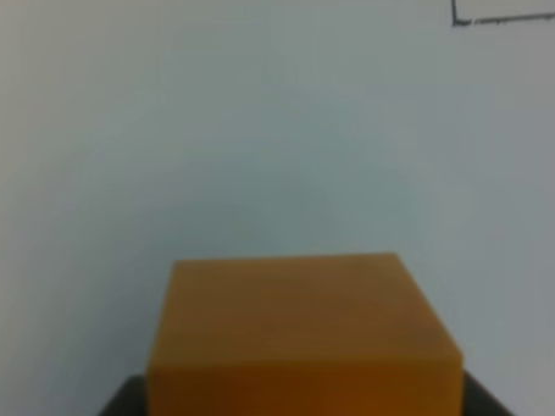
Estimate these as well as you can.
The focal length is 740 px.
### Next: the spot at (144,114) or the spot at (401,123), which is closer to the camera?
spot at (144,114)

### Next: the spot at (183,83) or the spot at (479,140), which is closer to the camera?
spot at (183,83)

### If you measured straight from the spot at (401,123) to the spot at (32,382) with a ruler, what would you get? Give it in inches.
8.0

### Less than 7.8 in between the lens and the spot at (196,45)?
No.

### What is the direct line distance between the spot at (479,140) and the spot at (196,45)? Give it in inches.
6.1

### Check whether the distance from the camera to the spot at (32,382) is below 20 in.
Yes.

